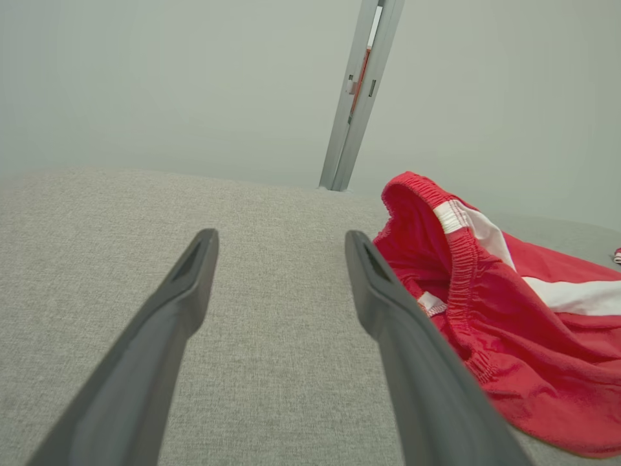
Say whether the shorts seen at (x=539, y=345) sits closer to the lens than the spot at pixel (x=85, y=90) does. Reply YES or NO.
YES.
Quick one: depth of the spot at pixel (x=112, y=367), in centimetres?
5.7
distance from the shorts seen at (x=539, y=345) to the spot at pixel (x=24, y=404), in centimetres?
34.0
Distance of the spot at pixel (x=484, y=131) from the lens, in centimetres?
77.6
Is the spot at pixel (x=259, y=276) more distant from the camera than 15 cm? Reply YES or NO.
YES.
